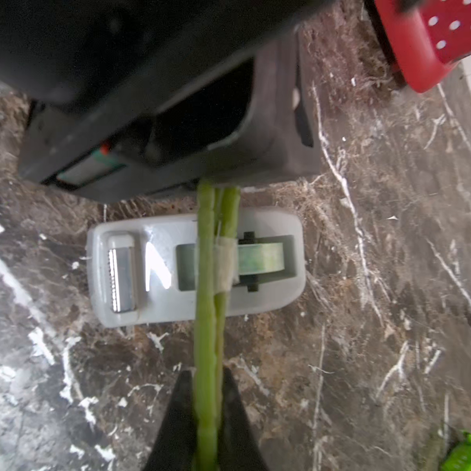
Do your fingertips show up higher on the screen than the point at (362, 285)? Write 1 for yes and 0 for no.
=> 0.
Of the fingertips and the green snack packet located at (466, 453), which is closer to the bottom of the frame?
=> The green snack packet located at (466, 453).
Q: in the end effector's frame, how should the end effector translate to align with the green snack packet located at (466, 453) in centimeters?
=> 30.5 cm right, 26.5 cm down.
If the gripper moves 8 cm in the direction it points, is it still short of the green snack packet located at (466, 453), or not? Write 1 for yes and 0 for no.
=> 1
